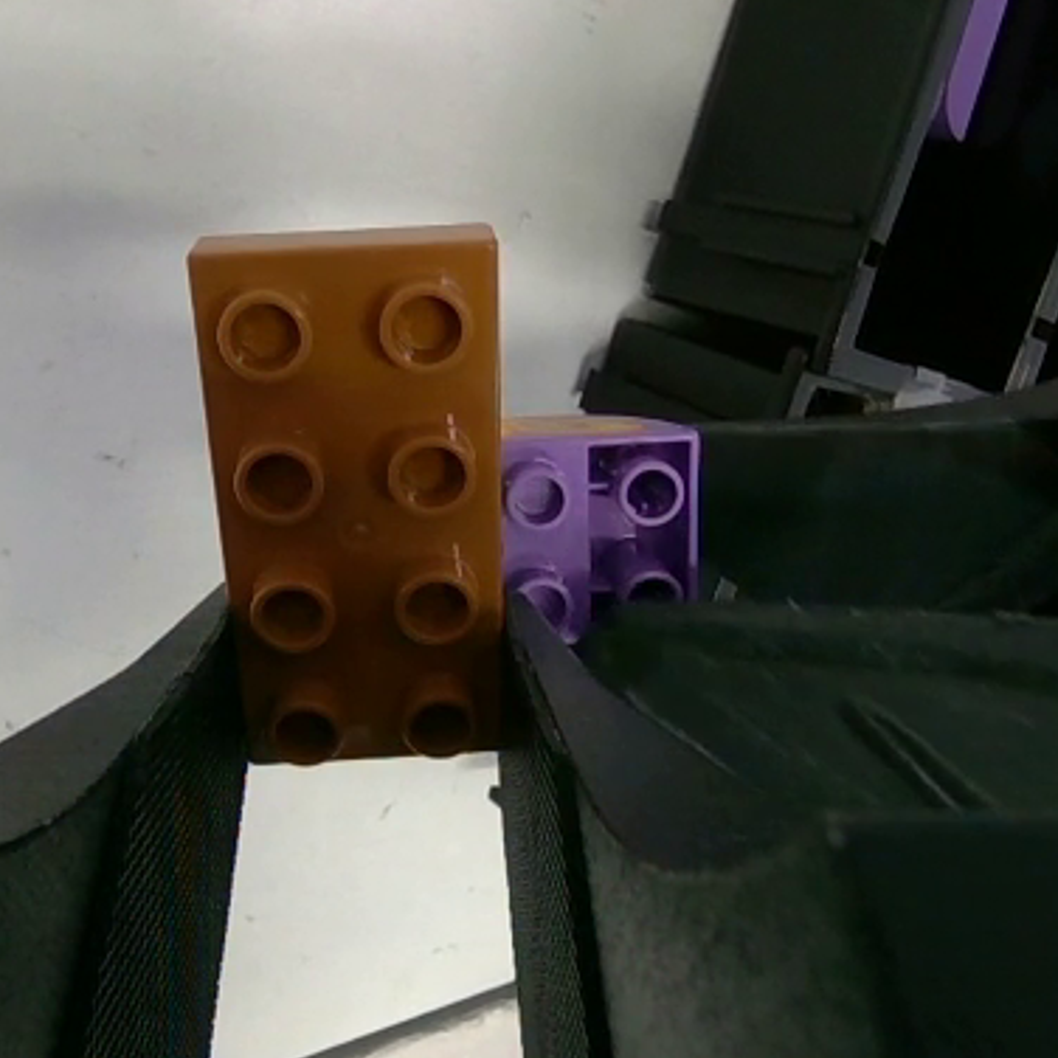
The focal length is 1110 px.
Suppose a pointer is wrongly resting on the purple brick near x=600, y=513 instead of the long orange brick near x=347, y=429. To fix it, should it slide right or left in the picture?
Answer: left
Measured horizontally, which side edge of the photo is a longer distance from the long orange brick near x=347, y=429: right or left?
Answer: right
